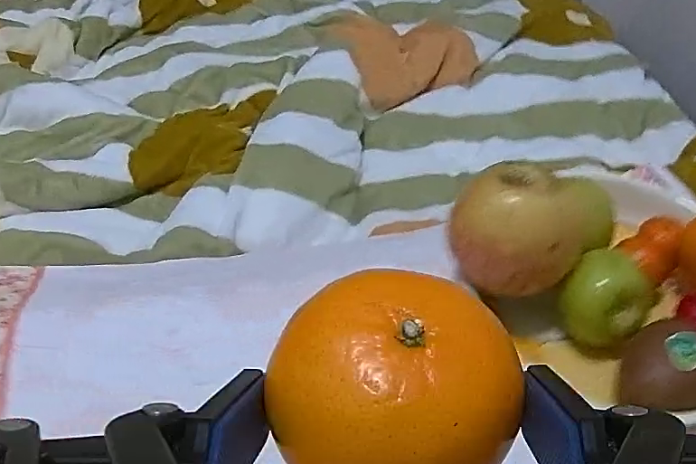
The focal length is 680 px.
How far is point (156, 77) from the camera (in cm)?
92.1
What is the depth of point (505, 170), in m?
0.349
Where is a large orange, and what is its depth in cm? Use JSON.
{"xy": [395, 392], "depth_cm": 12.8}
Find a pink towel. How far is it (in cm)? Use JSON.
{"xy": [108, 341], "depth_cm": 35.5}
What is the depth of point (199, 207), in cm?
67.0
